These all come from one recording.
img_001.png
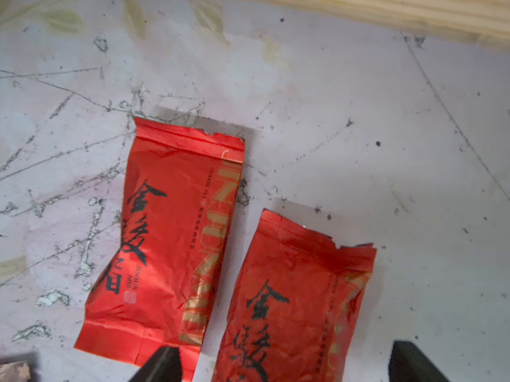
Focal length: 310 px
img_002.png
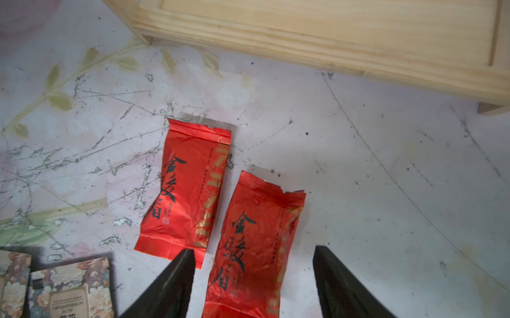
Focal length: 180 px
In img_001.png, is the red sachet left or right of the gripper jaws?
left
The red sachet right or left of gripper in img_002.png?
left
